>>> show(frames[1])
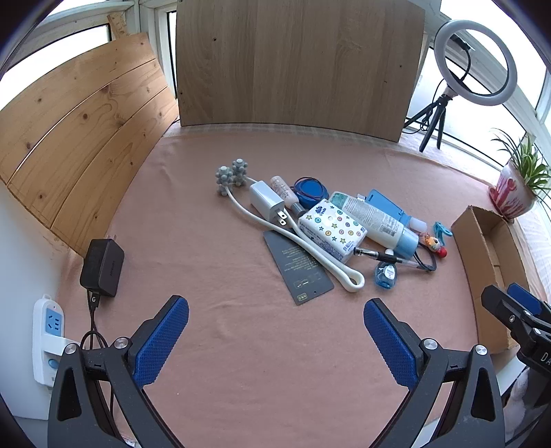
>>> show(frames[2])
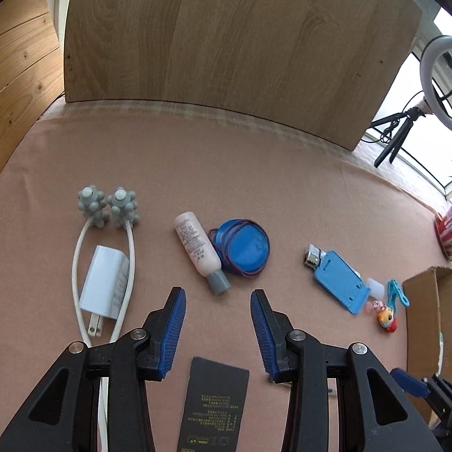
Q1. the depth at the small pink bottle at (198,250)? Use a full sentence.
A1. From the viewpoint of this photo, the small pink bottle at (198,250) is 17.1 centimeters away.

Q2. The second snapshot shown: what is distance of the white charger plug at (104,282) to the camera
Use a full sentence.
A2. In camera coordinates, the white charger plug at (104,282) has a depth of 12.8 centimeters.

